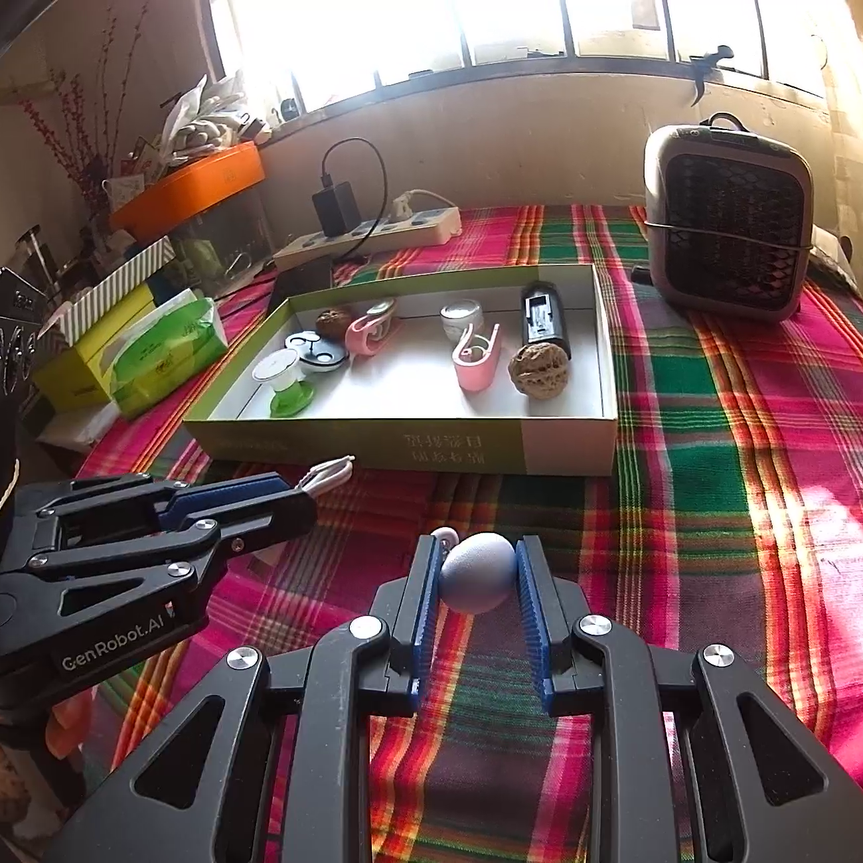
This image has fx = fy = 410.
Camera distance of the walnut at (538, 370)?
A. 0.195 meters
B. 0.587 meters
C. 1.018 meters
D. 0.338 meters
A. 0.195 meters
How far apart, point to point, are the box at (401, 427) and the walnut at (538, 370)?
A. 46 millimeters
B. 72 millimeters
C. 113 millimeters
B. 72 millimeters
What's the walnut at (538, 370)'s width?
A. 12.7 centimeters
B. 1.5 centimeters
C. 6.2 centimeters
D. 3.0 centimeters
D. 3.0 centimeters
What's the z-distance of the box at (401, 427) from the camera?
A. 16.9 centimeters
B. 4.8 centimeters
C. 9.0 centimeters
A. 16.9 centimeters
